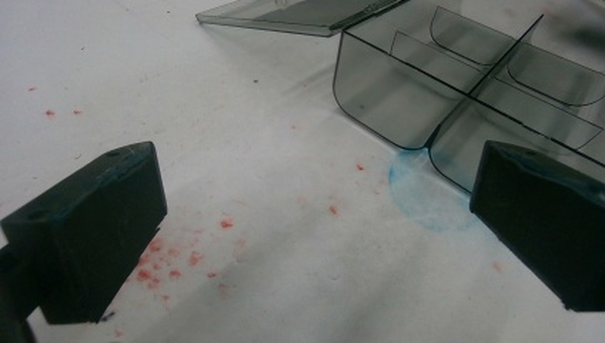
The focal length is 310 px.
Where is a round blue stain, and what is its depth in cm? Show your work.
Pixel: (430, 199)
Endpoints: (394, 159), (459, 229)
Apparent span = √((459 - 394)² + (229 - 159)²) = 96 px
Physical span ≈ 4.5 cm
Distance = focal length × physical span / apparent span = 310 × 4.5 / 96 = 14.5 cm
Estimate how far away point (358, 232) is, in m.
0.132
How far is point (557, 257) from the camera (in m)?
0.063
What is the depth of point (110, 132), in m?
0.151
